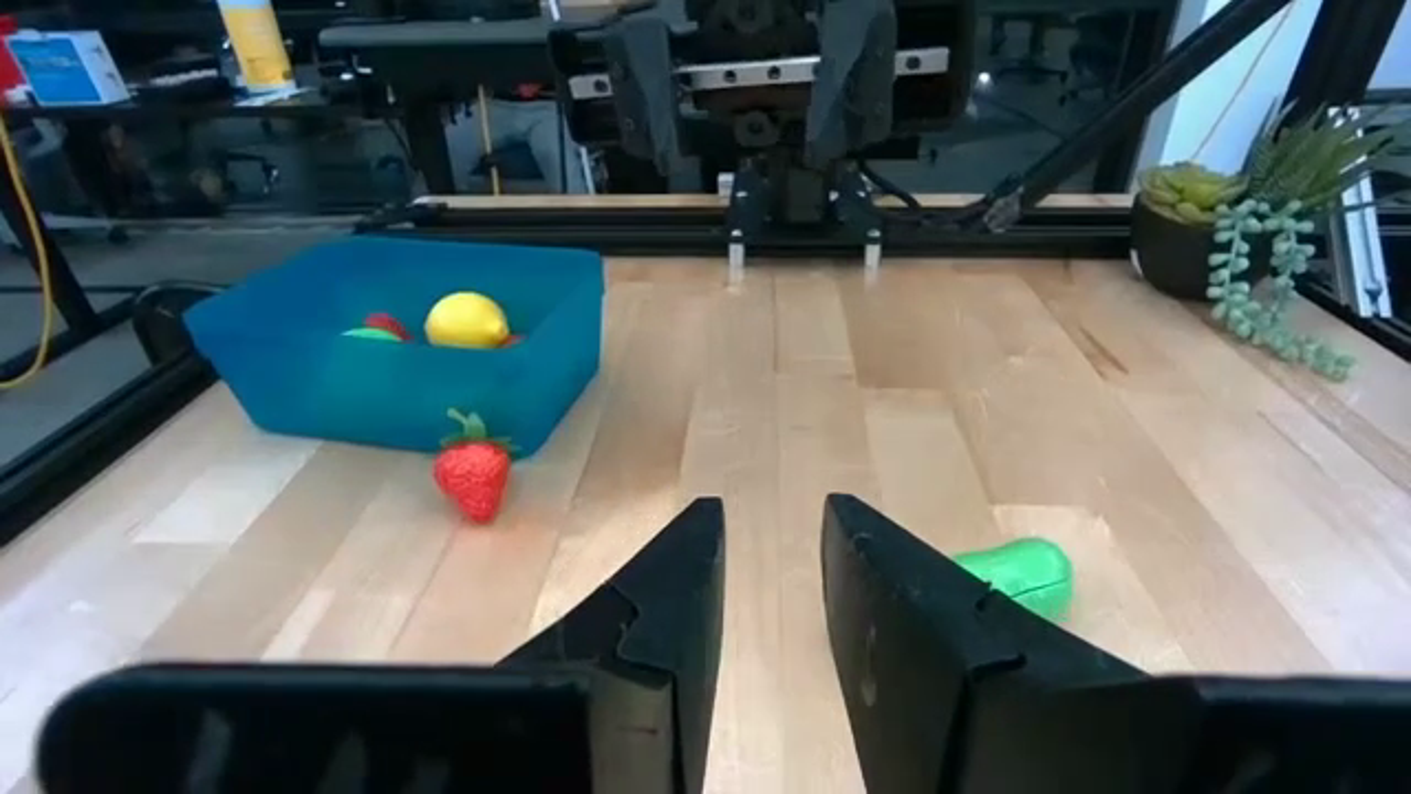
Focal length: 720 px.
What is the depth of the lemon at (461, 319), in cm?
40.2
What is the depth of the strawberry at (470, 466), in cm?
30.6
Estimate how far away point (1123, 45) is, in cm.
295.6
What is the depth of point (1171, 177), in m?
0.482
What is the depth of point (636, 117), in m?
0.312
